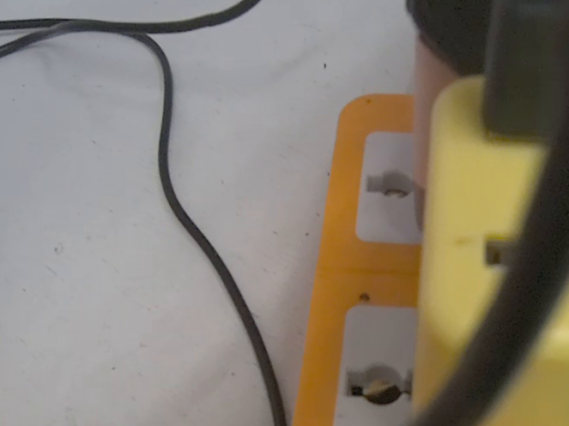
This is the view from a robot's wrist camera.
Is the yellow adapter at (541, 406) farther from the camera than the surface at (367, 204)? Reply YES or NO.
NO
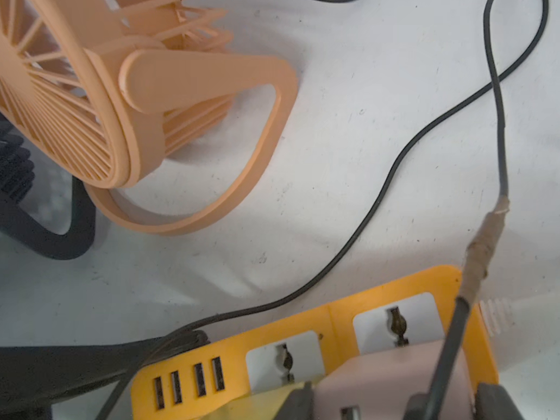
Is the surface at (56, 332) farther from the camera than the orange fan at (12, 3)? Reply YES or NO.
YES
